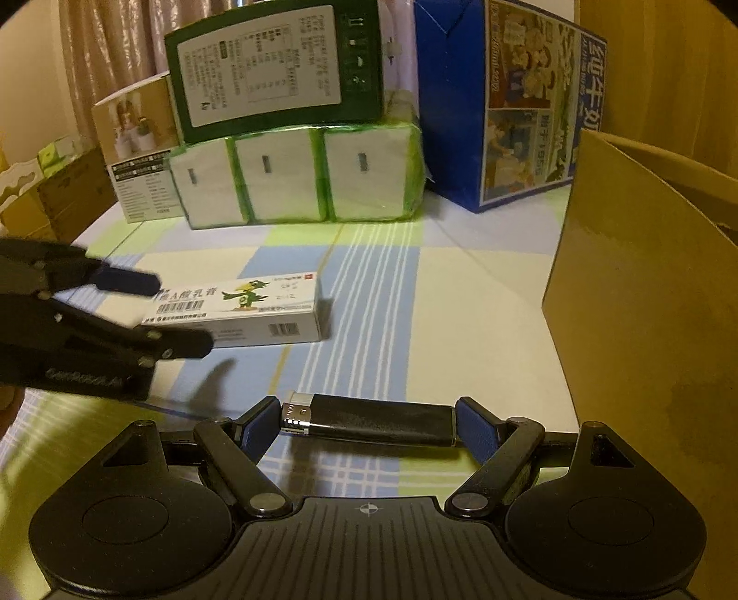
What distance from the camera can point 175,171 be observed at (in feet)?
0.957

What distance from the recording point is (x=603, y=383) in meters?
0.133

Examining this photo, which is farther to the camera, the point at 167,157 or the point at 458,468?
the point at 167,157

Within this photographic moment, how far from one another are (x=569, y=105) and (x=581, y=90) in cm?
3.6

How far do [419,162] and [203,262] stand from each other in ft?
0.704

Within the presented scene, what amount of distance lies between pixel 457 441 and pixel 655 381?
0.085 meters

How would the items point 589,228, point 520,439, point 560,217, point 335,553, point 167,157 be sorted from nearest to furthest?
point 335,553 → point 520,439 → point 589,228 → point 167,157 → point 560,217

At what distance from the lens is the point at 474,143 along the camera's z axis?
0.917ft

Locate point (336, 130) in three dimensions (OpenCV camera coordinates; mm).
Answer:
(-26, -159, 260)

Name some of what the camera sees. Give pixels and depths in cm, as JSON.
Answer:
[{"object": "dark green box", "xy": [276, 69], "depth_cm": 22.8}, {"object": "black lighter", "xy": [369, 417], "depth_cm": 13.5}, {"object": "white box", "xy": [240, 309], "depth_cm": 20.3}, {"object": "blue carton", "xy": [498, 101], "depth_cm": 25.2}, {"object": "tall brown cardboard box", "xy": [646, 323], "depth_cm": 10.0}, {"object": "checked tablecloth", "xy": [452, 295], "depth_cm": 23.8}]

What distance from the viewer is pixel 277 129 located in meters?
0.265

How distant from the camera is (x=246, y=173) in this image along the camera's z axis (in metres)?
0.294

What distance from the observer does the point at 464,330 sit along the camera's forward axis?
215mm

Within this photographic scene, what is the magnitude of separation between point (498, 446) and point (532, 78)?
0.341 metres

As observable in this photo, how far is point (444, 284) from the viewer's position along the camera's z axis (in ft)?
0.814

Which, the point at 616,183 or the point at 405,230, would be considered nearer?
the point at 616,183

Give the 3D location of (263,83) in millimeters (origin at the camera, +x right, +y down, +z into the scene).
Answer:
(-89, -203, 237)

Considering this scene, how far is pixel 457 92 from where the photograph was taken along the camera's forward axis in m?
0.260
